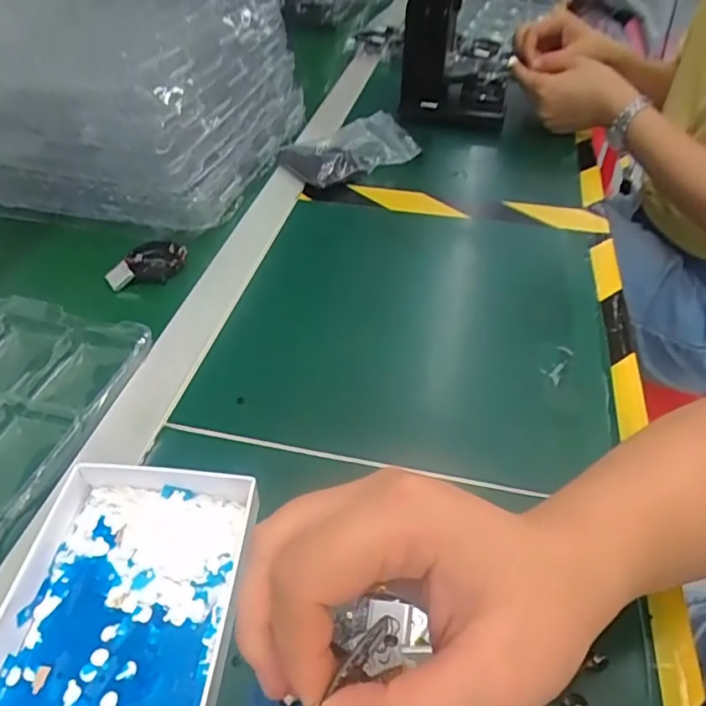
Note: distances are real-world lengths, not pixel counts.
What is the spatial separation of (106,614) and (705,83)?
905 mm

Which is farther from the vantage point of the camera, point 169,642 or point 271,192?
point 271,192

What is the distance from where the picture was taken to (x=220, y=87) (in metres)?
0.539

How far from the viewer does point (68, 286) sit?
0.581 metres

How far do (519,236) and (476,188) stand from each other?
5.26 inches

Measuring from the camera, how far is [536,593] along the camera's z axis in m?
0.165

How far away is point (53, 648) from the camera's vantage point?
258 mm

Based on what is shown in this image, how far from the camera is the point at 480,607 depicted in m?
0.156

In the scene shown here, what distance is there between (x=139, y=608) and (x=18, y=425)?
0.536 feet

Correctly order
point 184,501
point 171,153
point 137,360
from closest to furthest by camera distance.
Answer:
point 184,501 → point 137,360 → point 171,153

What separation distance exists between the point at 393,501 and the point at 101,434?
10.05 inches

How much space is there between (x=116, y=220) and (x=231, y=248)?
0.355 feet

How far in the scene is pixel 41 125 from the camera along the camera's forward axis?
20.22 inches

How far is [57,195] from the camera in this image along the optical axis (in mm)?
529

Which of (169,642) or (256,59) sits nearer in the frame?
(169,642)

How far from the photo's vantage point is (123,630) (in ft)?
0.860

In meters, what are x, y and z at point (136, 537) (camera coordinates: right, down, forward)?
(-0.112, 0.095, 0.292)

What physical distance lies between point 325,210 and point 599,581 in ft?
1.458

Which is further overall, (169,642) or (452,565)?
(169,642)

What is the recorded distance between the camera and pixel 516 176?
2.104 feet

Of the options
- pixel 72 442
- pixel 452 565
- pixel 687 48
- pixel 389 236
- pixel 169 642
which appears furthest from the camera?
pixel 687 48

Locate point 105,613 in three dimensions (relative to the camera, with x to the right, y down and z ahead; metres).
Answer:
(-0.117, 0.123, 0.268)

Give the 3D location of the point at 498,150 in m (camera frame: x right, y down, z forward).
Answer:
(0.173, -0.241, 0.673)
